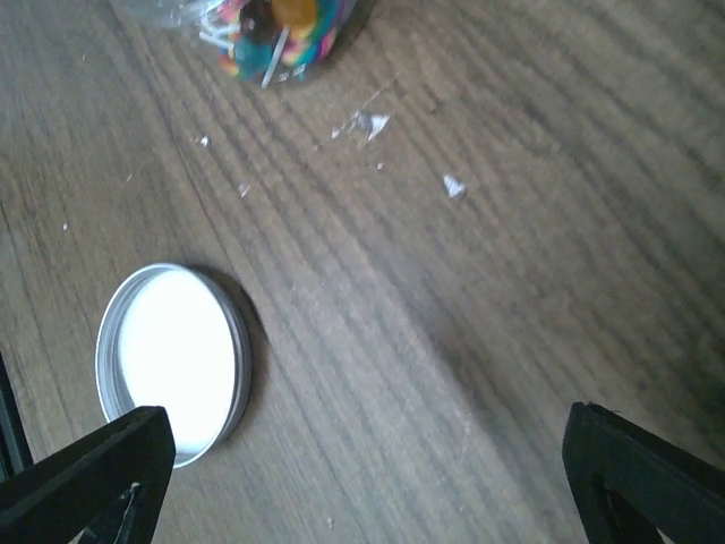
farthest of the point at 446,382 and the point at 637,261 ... The point at 446,382.
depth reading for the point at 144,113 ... 0.217 meters.
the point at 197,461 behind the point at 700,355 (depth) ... 0.076 meters.
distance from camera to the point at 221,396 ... 0.185 meters.
